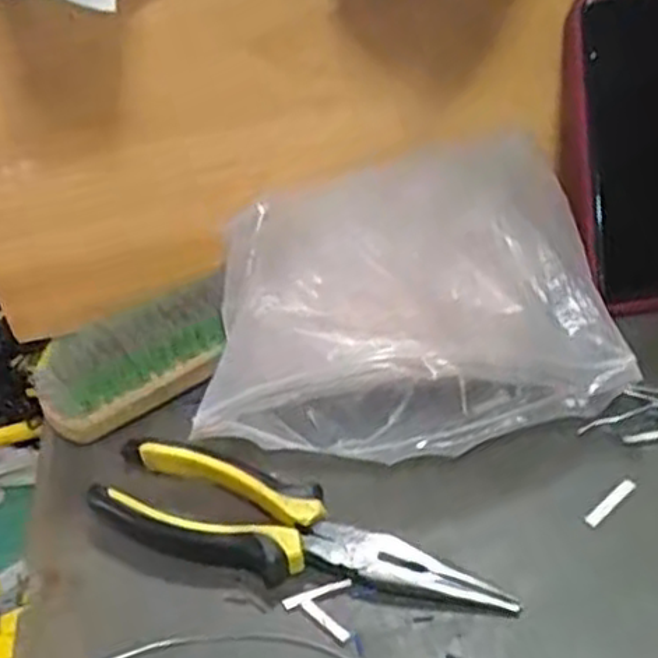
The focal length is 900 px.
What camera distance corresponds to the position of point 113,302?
53.4 cm

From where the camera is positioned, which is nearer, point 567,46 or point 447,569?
point 447,569

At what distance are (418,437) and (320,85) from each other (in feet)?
0.627

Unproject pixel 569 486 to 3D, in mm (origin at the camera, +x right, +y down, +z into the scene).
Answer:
(112, 73, 413)

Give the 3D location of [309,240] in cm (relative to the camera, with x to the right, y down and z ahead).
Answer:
(-1.0, -4.4, 45.9)

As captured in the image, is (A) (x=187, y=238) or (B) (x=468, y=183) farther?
(A) (x=187, y=238)

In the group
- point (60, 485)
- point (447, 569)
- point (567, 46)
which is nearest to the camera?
point (447, 569)

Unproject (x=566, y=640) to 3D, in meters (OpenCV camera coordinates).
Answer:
(0.096, 0.125, 0.352)

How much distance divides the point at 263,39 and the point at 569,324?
0.208m

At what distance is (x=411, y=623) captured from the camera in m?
0.365

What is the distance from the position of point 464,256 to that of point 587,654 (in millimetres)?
191

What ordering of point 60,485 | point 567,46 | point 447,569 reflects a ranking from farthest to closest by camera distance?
point 567,46 > point 60,485 > point 447,569

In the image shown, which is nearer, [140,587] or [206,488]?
[140,587]

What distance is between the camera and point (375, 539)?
0.387 m

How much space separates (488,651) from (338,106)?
0.288 m

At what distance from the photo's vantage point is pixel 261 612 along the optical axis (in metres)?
0.378

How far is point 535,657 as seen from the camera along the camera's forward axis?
1.140ft

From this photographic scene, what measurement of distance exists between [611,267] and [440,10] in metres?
0.169

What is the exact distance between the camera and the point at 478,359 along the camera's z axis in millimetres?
417

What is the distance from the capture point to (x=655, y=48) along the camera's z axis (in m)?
0.470

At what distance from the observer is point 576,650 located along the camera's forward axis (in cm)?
34.8

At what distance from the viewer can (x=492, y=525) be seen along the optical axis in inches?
15.84

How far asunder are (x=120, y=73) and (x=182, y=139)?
45mm
